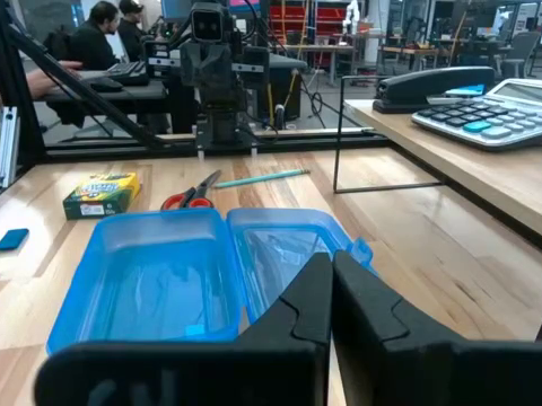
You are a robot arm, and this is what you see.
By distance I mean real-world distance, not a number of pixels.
Q: distance between point [484, 307] and point [298, 241]?
21.7 centimeters.
Q: distance between point [413, 25] and point [88, 248]?
496.2 centimeters.
Q: distance between point [491, 37] and point [527, 335]?
453.5 centimeters.
